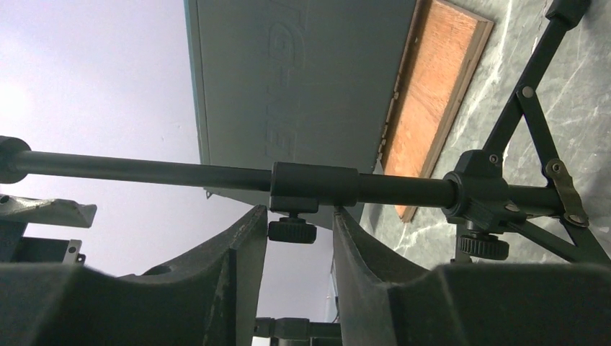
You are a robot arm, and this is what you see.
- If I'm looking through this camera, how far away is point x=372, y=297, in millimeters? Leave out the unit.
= 52
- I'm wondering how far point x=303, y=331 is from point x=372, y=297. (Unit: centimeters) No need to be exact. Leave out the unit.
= 37
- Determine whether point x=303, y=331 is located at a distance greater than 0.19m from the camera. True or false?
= true
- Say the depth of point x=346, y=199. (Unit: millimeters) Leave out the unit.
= 143
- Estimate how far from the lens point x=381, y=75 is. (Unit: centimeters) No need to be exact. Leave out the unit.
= 37
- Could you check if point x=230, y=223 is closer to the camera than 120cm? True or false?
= true
